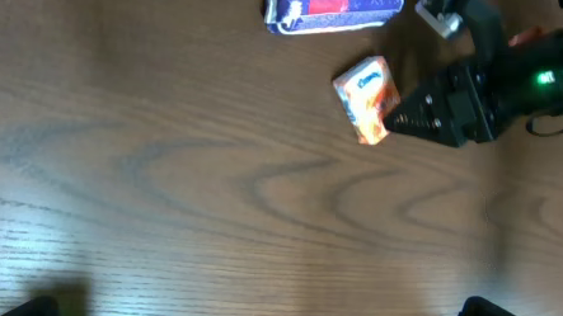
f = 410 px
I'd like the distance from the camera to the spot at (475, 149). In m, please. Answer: About 0.527 m
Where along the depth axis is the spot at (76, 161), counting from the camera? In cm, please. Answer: About 32.5 cm
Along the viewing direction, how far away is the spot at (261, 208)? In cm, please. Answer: About 40.3 cm
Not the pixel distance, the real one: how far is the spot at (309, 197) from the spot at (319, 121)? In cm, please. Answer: About 7.8 cm
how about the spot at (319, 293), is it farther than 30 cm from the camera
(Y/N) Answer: Y
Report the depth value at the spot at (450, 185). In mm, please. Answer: About 513 mm
